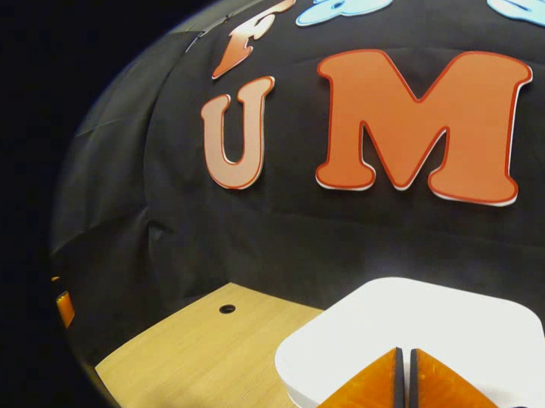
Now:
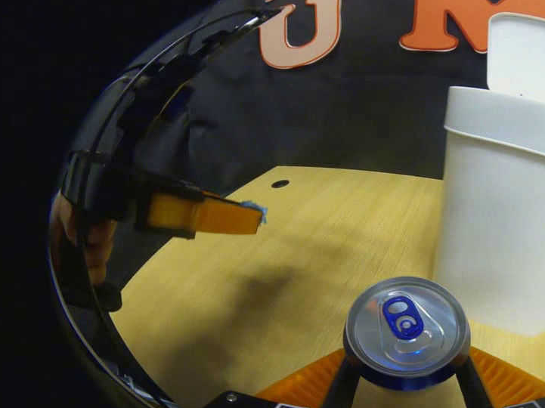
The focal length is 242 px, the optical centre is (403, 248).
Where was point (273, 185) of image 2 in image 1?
[220, 309]
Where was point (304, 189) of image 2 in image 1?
[247, 319]
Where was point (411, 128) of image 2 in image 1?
[338, 273]
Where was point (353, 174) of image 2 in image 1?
[292, 308]
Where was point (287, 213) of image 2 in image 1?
[228, 348]
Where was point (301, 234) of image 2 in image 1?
[236, 375]
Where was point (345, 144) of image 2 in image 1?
[282, 278]
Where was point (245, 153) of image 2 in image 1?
[199, 266]
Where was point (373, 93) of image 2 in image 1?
[299, 234]
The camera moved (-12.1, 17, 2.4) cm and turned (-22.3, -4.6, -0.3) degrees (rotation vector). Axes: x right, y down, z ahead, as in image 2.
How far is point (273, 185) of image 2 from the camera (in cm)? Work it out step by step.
Same point in image 1: (220, 309)
Lens distortion: too large to triangulate
Depth ≈ 59.3 cm
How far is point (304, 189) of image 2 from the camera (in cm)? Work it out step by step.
Same point in image 1: (247, 319)
Lens distortion: too large to triangulate
Depth ≈ 56.8 cm
